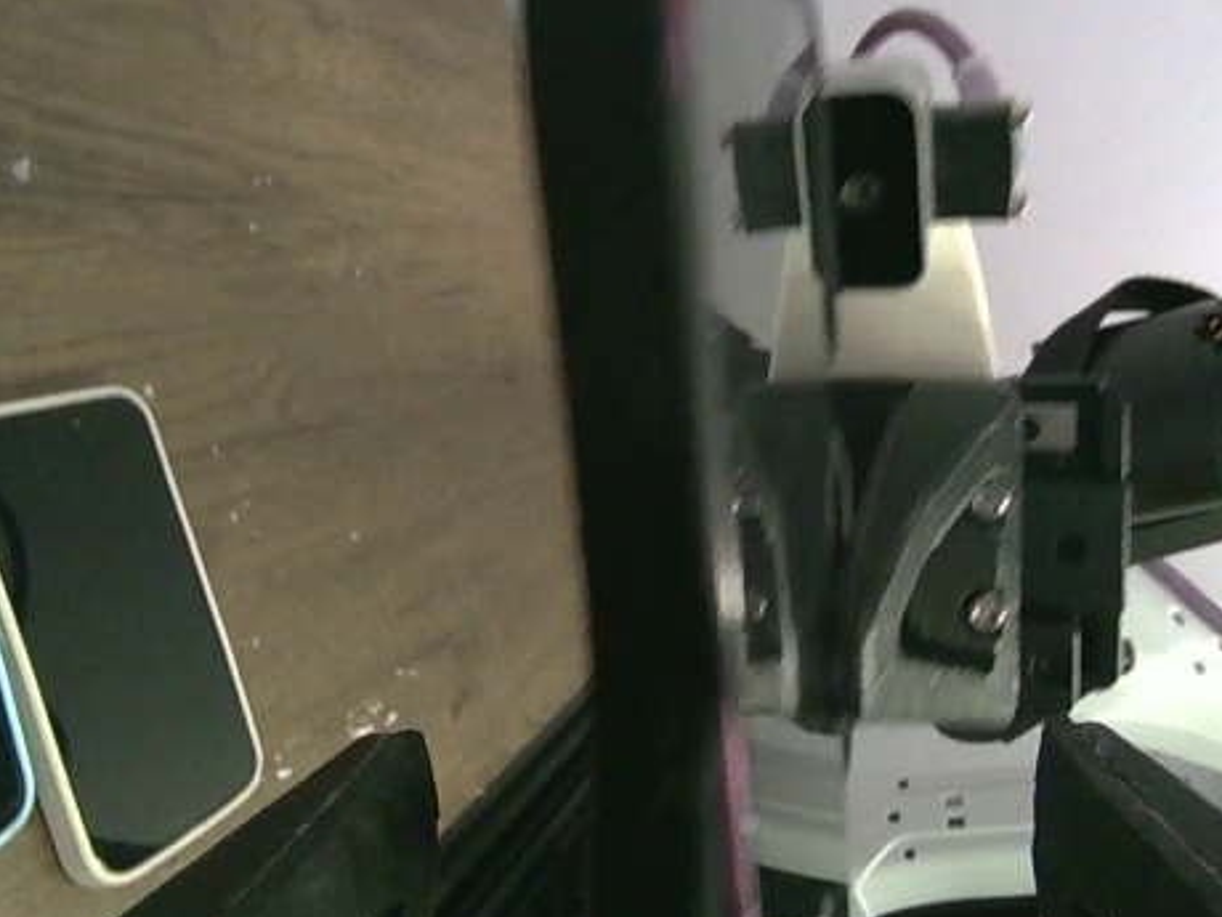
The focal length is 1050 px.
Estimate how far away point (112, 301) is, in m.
0.377
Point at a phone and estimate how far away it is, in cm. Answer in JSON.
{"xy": [123, 671], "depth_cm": 33.2}
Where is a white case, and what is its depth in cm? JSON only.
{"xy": [59, 804], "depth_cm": 30.3}
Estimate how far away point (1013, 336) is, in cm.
77.9
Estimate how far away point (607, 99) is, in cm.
7.1
